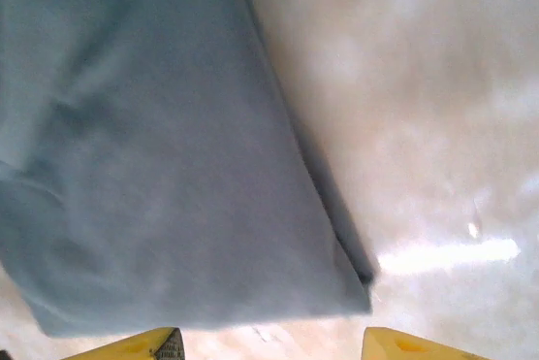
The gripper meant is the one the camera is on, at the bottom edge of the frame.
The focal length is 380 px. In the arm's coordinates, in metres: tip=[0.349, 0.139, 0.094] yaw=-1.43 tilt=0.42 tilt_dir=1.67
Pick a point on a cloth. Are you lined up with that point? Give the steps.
Cloth: pixel (145, 190)
Spot straight below the gripper: (350, 209)
Offset right in the picture ≈ -0.101 m
Offset up in the picture ≈ -0.004 m
Picture right, in the arm's axes = (cos(yaw), sin(yaw)) = (cos(-1.43), sin(-1.43)) = (0.140, -0.990)
Picture up, in the arm's axes = (-sin(yaw), cos(yaw)) = (0.990, 0.140)
Move = offset right × picture right + offset up × picture up = -0.101 × (0.140, -0.990) + (-0.004) × (0.990, 0.140) = (-0.018, 0.099) m
New position = tip + move = (0.349, 0.139) + (-0.018, 0.099) = (0.331, 0.238) m
Length of the move = √((-0.018)² + 0.099²) = 0.101 m
Lined up (within 0.02 m)? 0.101 ≥ 0.02, so no
